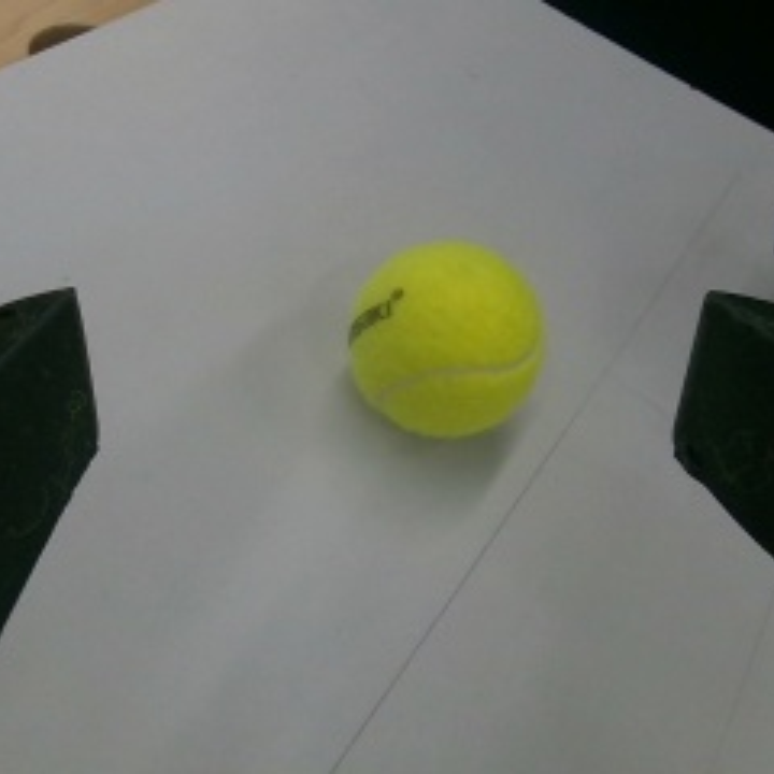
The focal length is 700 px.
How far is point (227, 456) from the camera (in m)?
0.239
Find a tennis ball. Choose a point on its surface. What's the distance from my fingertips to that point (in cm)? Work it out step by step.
Where the fingertips would meet: at (372, 357), depth ~ 10.8 cm
Tennis ball: at (443, 311), depth ~ 21.1 cm
Forward = object depth - fingertip depth = 21.1 - 10.8 = 10.3 cm
Right of the fingertips ~ 2.6 cm
Down from the fingertips ~ -1.8 cm
Total distance = sqrt(forward**2 + right**2 + down**2) = sqrt(10.3**2 + 2.6**2 + (-1.8)**2) = 10.8 cm
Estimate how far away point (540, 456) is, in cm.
26.3
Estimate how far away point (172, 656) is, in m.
0.201
